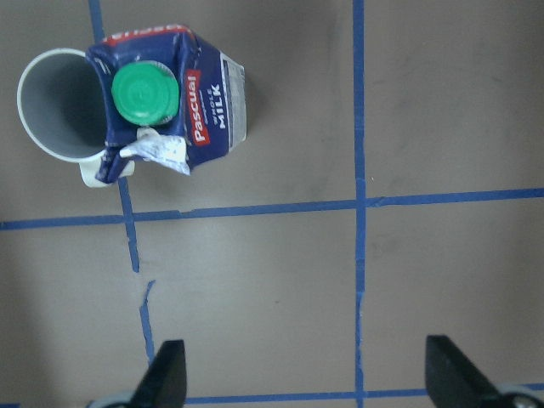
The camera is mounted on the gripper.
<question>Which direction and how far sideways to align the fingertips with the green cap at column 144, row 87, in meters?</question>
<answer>It's 0.076 metres to the left.</answer>
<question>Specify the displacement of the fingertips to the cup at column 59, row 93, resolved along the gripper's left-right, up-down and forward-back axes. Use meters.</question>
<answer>That's 0.197 metres to the left, 0.133 metres up and 0.195 metres forward.</answer>
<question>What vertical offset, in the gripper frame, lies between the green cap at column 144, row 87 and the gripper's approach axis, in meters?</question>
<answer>0.111 metres up.</answer>
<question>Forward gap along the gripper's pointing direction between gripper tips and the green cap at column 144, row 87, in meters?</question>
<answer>Around 0.048 metres forward.</answer>
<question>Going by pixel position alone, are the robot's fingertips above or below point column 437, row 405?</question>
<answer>The robot's fingertips appear above point column 437, row 405 in the image.</answer>
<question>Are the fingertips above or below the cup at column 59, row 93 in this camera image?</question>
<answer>In the camera image, the fingertips are below the cup at column 59, row 93.</answer>
